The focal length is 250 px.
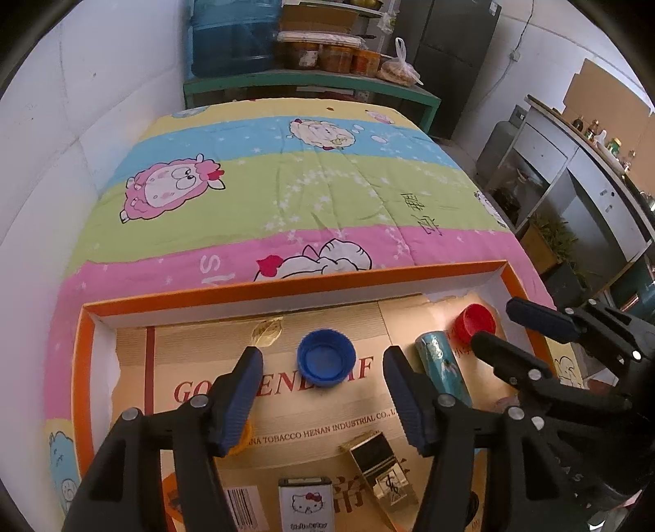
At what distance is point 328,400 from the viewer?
0.407 feet

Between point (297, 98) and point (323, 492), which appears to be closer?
point (323, 492)

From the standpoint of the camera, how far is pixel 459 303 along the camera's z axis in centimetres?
17.1

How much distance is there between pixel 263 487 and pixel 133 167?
0.35 metres

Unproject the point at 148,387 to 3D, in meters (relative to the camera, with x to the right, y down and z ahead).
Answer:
(-0.100, 0.058, 0.109)

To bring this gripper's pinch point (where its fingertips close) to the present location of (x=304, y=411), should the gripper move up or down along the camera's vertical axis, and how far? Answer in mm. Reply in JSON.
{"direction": "down", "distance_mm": 30}

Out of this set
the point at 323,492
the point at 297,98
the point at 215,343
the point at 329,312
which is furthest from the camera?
the point at 297,98

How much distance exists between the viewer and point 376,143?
30.2 cm

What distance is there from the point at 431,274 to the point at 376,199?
0.11 metres

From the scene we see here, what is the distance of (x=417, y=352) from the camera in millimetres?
146

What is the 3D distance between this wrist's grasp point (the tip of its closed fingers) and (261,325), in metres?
0.04

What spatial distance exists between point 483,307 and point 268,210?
0.18 meters

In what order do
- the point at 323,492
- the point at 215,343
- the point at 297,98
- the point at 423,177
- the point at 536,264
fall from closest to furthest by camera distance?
the point at 323,492, the point at 215,343, the point at 423,177, the point at 297,98, the point at 536,264

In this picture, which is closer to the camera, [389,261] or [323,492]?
[323,492]

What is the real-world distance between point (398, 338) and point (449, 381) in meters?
0.04

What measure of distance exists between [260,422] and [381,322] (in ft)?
0.30

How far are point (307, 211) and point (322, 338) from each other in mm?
114

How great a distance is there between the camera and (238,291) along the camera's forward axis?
12.2 cm

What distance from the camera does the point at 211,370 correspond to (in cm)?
12.3

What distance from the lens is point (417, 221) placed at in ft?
0.72

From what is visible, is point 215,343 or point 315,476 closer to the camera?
point 315,476

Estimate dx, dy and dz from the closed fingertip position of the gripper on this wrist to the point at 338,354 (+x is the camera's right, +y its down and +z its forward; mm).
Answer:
(8, 2, 3)

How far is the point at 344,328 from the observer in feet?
0.49

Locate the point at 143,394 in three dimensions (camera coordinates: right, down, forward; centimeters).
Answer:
(-10.3, 6.2, 10.6)

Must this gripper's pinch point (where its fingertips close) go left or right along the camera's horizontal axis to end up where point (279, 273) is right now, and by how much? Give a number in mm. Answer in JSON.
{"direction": "left", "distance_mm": 29}

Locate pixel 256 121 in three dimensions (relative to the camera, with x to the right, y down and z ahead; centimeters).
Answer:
(-9.9, -24.1, 30.1)

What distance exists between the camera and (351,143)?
0.948 feet
